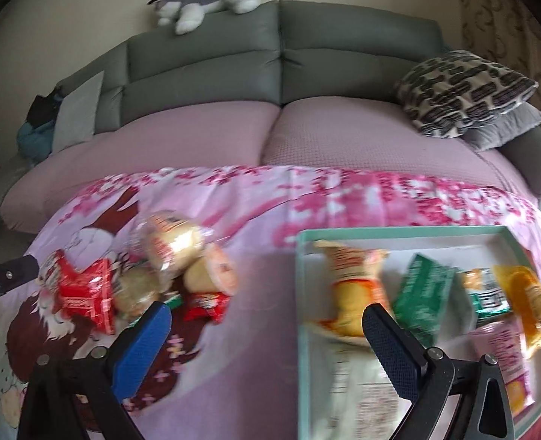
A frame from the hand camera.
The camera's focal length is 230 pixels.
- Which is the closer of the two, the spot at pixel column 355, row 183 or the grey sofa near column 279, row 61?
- The spot at pixel column 355, row 183 is closest.
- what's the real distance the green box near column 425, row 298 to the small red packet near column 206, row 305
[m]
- Roughly 0.175 m in a straight line.
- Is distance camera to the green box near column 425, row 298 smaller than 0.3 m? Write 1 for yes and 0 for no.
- 1
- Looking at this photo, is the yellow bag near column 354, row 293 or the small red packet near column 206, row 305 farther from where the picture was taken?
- I think the small red packet.
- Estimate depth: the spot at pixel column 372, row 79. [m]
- Around 0.692 m.
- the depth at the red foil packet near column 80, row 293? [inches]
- 5.8 in or so.
